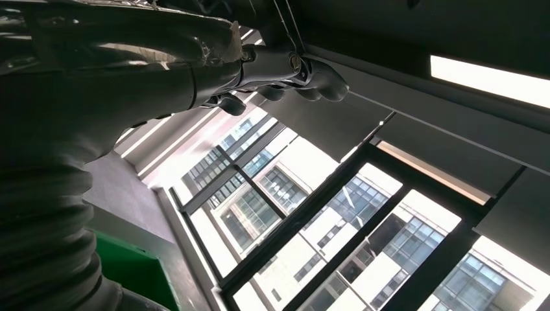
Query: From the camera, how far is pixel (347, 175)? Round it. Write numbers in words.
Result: eleven feet
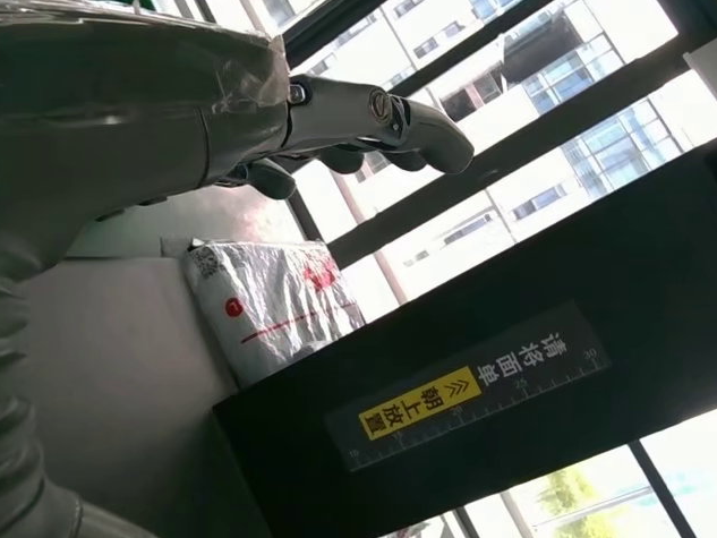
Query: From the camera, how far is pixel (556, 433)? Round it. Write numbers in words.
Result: one foot
